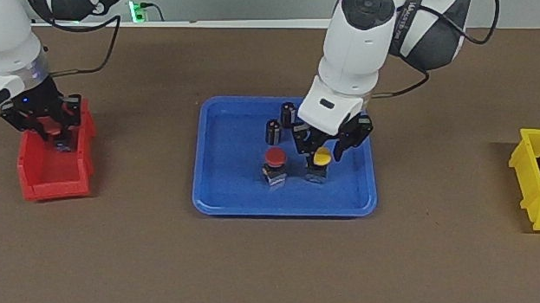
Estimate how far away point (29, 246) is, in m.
0.923
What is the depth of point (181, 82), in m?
1.144
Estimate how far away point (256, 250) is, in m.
0.927
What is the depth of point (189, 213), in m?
0.965
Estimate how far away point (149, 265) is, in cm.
90.9
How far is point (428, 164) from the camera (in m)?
1.034
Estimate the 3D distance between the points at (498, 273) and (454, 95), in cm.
39.1
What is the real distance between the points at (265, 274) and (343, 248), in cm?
14.6
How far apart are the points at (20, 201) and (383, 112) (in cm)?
72.6
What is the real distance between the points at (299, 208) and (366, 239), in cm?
13.0
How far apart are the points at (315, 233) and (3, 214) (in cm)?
56.1
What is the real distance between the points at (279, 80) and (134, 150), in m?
0.342
